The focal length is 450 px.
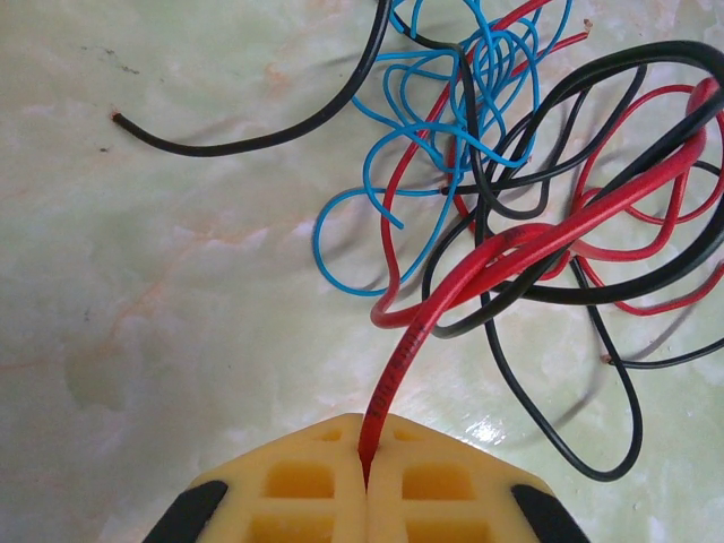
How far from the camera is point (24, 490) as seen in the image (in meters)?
0.12

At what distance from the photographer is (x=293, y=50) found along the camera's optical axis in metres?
0.17

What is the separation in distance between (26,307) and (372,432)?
11.3 cm

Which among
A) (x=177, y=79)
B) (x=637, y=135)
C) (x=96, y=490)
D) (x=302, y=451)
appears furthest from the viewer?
(x=637, y=135)

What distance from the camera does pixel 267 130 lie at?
16.1 cm

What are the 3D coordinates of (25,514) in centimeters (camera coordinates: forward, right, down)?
(11.7, -8.9, 6.4)

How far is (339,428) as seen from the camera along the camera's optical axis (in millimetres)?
83

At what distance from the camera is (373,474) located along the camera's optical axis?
0.07 m

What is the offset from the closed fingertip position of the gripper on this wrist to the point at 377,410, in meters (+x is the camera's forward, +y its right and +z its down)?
(-0.025, 0.001, -0.008)

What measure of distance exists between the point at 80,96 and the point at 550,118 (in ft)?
0.64

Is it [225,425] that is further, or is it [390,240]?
[390,240]

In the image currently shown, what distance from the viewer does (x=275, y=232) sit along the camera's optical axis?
6.10 inches

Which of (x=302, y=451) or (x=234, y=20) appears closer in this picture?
(x=302, y=451)

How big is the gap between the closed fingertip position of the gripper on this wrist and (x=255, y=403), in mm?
60

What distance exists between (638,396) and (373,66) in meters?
0.19

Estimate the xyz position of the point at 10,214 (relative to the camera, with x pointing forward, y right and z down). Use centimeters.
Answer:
(12.8, -10.2, -1.6)

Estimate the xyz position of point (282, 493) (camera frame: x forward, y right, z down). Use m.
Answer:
(0.072, -0.013, 0.036)

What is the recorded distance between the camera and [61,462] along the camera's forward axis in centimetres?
12.2

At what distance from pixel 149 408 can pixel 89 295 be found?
0.125ft

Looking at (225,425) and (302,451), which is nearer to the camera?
(302,451)

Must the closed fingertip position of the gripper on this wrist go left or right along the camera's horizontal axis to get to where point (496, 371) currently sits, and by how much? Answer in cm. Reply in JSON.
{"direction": "right", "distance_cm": 5.2}

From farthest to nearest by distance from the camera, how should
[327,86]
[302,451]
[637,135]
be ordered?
[637,135]
[327,86]
[302,451]

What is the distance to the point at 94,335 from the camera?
130 millimetres

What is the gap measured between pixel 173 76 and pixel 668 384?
0.814ft

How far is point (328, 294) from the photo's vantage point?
0.517 ft

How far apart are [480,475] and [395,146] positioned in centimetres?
13.8

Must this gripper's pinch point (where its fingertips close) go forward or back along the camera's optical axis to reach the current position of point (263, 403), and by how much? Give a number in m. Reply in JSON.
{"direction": "forward", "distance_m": 0.048}
